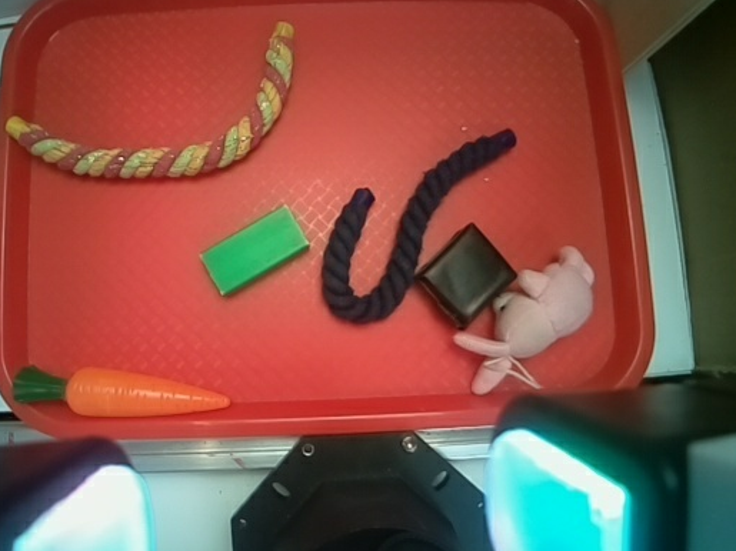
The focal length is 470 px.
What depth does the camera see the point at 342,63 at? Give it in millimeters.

299 millimetres

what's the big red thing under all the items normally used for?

it's a tray, normally used for carrying or holding things like food and dishes.

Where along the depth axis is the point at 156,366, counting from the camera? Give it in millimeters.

262 millimetres

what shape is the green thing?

it's a rectangular block.

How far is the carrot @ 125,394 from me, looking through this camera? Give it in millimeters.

239 millimetres

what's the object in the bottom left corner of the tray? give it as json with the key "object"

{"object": "toy carrot"}

